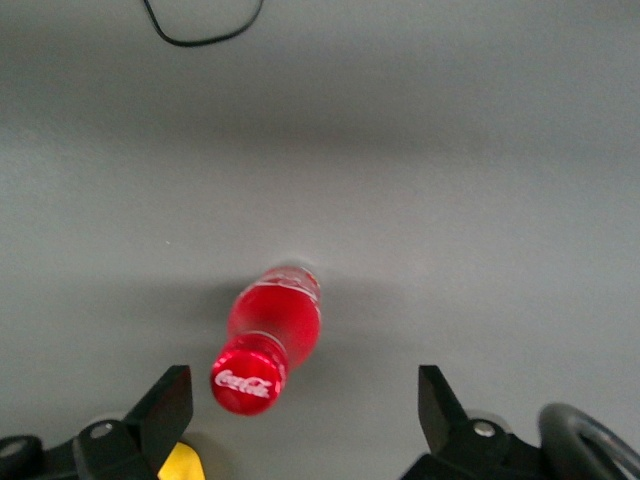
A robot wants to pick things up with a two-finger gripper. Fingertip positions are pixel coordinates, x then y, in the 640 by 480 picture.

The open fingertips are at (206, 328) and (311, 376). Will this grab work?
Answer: Yes

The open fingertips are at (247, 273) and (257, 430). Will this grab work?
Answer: Yes

